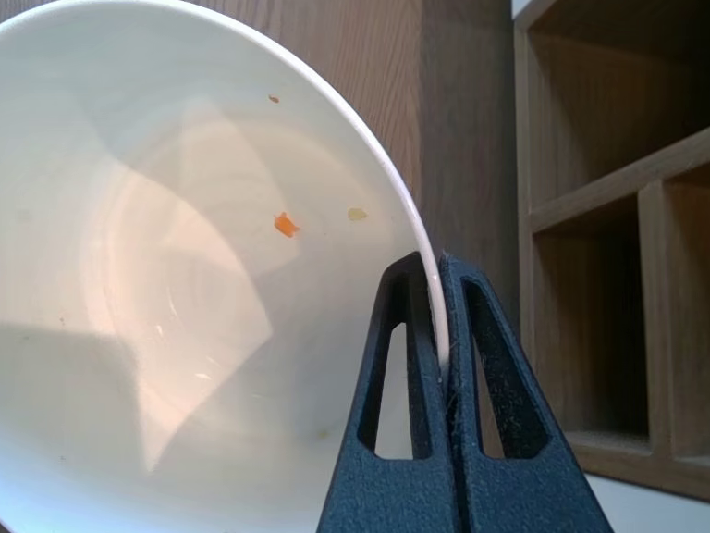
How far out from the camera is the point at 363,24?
0.682 m

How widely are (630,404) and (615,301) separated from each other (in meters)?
0.090

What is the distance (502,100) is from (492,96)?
0.014 meters

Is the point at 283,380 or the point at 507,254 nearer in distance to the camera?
the point at 283,380

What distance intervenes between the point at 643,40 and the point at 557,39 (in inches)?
2.95

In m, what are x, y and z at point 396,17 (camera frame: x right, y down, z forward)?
(0.048, -0.286, 0.698)

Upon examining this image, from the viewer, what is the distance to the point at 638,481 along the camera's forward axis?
1.138 feet

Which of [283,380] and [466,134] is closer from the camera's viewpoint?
[283,380]

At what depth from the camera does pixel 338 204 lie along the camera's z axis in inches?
6.52

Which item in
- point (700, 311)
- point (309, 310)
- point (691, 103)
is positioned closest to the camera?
point (309, 310)

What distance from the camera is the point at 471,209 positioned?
26.17 inches

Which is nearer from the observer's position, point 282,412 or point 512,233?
point 282,412

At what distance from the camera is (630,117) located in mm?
567

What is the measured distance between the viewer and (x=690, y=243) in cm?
36.2

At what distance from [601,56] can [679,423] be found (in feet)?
1.161

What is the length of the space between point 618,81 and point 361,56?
0.893 ft

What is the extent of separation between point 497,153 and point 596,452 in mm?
400

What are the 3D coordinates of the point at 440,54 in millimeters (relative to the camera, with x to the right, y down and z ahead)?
(101, -247, 704)

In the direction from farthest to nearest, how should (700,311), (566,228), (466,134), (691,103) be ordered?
1. (466,134)
2. (691,103)
3. (566,228)
4. (700,311)

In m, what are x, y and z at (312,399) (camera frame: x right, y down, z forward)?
(-0.013, 0.041, 0.184)

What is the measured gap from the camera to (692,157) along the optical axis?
0.339 m

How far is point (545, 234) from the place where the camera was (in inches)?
19.53

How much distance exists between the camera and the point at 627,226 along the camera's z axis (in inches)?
18.54
